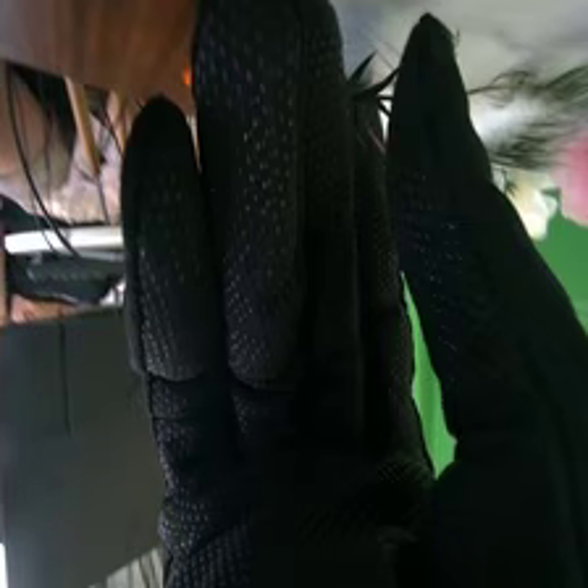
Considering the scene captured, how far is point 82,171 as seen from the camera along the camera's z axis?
74.2cm

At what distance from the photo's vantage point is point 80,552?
26.44 inches

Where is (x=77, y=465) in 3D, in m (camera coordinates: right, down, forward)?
(-0.505, 0.225, 0.676)

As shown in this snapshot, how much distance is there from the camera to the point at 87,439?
69.1 cm

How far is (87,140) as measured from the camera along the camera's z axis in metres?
0.720

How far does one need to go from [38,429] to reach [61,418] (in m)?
0.040

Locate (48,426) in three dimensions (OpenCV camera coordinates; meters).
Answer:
(-0.546, 0.166, 0.645)

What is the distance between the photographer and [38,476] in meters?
0.631

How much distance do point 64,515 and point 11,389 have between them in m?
0.188

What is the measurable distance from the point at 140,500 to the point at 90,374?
0.219 m

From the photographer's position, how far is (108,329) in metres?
0.727

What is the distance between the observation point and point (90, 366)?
0.700 m

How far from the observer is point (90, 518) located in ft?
2.256

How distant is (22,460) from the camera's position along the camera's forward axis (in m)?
0.615

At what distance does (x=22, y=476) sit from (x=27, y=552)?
0.090 m

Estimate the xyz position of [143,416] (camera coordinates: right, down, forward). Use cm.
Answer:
(-40.2, 18.2, 77.0)

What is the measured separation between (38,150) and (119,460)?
0.452m

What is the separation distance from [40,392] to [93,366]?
9.8 centimetres
